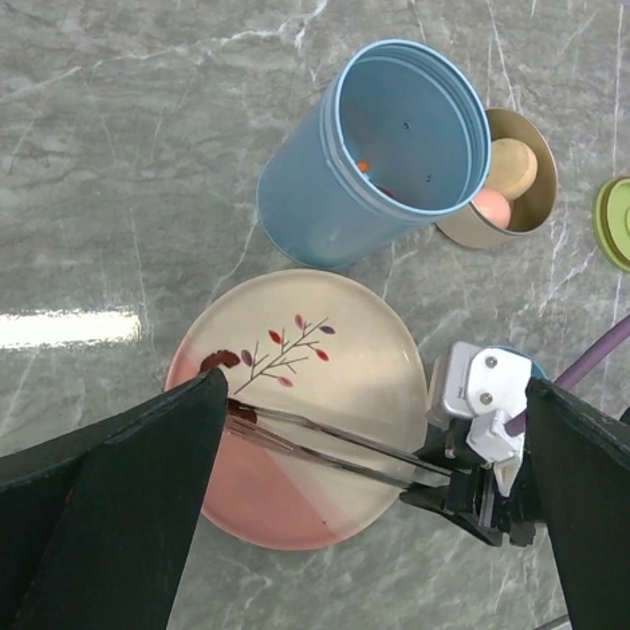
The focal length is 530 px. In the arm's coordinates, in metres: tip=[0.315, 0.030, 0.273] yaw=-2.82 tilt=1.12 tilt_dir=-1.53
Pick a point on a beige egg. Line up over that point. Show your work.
Beige egg: at (512, 162)
Spot straight below the gripper: (210, 401)
Error right in the picture ≈ 0.241 m
Error up in the picture ≈ 0.219 m
Picture right, in the arm's axes = (cos(yaw), sin(yaw)) = (cos(-2.82), sin(-2.82)) = (-0.949, -0.316)
Picture up, in the arm's axes = (-sin(yaw), cos(yaw)) = (0.316, -0.949)
Move = error right * picture right + error up * picture up = 0.241 * (-0.949, -0.316) + 0.219 * (0.316, -0.949) = (-0.160, -0.284) m
New position = tip + move = (0.315, 0.030) + (-0.160, -0.284) = (0.155, -0.254) m
Distance to move = sqrt((-0.160)^2 + (-0.284)^2) = 0.326 m
Lined up before the move (within 0.02 m)? 0.326 >= 0.02, so no
